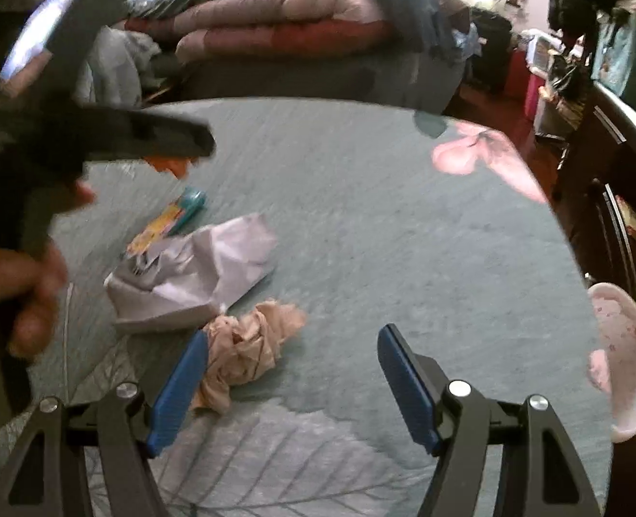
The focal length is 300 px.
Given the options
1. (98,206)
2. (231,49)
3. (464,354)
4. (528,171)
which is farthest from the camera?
(231,49)

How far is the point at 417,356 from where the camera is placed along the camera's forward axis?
0.093 meters

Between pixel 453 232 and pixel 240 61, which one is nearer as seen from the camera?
pixel 453 232

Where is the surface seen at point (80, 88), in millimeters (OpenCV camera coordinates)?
(-497, -363, 398)

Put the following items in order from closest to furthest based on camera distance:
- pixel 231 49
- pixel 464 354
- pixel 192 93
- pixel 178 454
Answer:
pixel 178 454 → pixel 464 354 → pixel 231 49 → pixel 192 93

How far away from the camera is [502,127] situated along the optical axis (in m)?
1.536

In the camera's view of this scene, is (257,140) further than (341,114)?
No

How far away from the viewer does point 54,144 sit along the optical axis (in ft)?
0.204

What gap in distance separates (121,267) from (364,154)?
0.739ft

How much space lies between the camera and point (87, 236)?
0.200 m

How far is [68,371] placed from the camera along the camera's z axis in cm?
12.8

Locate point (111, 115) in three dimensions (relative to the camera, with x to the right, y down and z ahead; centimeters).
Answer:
(-7.2, -5.0, 7.7)

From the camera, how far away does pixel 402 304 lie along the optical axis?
168mm

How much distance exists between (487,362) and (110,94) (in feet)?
2.608

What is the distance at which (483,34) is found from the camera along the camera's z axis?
1654 millimetres

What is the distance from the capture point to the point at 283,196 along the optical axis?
226 millimetres

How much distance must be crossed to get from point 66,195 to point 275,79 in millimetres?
600

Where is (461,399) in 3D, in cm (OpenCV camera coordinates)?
(4.1, 3.9, 6.9)

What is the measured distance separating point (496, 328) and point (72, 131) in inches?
8.97

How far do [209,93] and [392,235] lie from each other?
2.342 ft

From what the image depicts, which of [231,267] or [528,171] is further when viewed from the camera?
[528,171]

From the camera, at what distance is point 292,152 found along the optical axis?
0.267m

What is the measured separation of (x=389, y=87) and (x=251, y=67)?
0.309 meters
